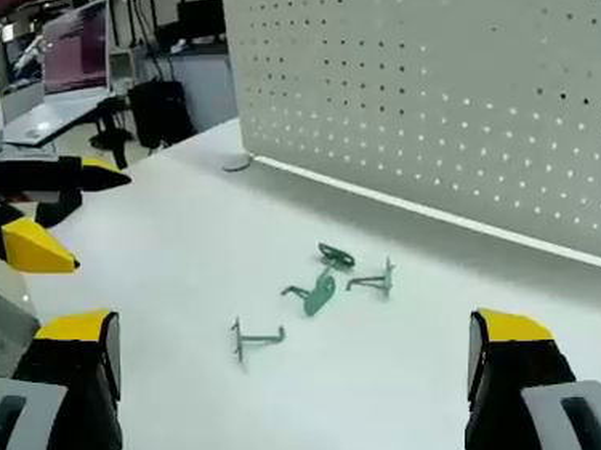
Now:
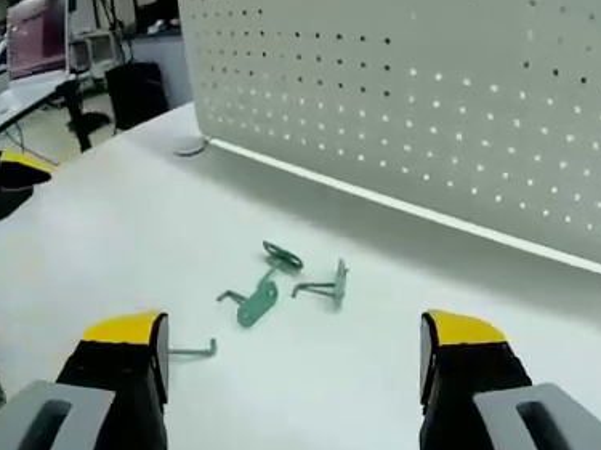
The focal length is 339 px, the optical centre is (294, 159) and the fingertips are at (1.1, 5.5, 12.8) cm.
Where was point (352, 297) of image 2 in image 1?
[398, 289]
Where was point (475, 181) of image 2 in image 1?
[497, 190]
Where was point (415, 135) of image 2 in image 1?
[446, 151]
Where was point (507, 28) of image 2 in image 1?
[518, 59]
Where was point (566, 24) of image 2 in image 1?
[570, 54]
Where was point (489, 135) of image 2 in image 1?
[508, 150]
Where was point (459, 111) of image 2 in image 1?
[483, 130]
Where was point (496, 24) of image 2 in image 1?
[510, 56]
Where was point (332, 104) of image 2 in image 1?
[372, 125]
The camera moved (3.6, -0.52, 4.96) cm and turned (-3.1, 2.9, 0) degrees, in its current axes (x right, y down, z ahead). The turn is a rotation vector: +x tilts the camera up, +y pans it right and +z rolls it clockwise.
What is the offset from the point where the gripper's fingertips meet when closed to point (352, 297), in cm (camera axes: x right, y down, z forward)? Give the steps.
Same point in image 1: (398, 289)
Lens distortion: too large to triangulate
Depth: about 26.2 cm
Right of the camera: about 4.8 cm
Down from the camera: about 11.5 cm
From the fingertips = (right, down, depth) - fingertips = (4.8, 11.5, 26.2) - (1.1, 5.5, 12.8) = (3.7, 6.0, 13.4) cm
Would the fingertips close on that exact spot? no
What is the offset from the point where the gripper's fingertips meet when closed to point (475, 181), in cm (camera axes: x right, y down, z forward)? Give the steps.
Same point in image 1: (497, 190)
Lens distortion: too large to triangulate
Depth: about 29.0 cm
Right of the camera: about 17.2 cm
Down from the camera: about 2.1 cm
From the fingertips = (right, down, depth) - fingertips = (17.2, 2.1, 29.0) - (1.1, 5.5, 12.8) = (16.1, -3.4, 16.2) cm
Would the fingertips close on that exact spot? no
